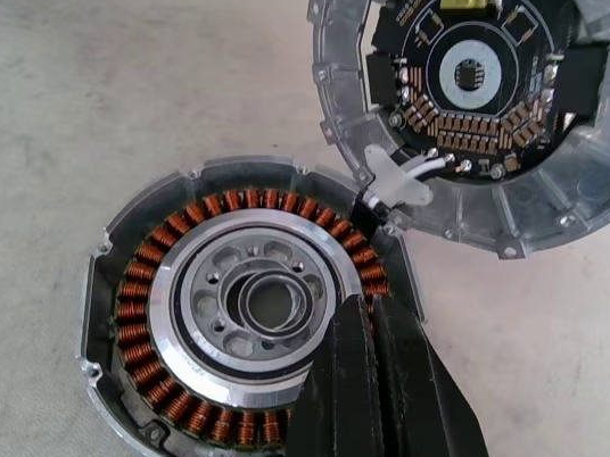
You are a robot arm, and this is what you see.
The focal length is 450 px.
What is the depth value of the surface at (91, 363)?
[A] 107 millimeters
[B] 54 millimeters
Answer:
[A]
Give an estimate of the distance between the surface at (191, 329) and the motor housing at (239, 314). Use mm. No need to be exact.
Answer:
14 millimeters.
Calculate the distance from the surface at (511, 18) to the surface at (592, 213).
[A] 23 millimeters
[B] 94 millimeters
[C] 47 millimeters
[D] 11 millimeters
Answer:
[C]
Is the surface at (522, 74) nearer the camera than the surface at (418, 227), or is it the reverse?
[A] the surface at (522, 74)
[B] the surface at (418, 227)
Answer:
[A]
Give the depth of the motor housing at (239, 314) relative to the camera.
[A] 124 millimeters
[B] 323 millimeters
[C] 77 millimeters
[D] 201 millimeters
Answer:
[A]
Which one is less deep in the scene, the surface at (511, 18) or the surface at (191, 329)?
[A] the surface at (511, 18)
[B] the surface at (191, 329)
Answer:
[A]
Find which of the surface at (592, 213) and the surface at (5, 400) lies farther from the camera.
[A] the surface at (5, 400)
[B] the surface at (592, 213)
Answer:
[A]
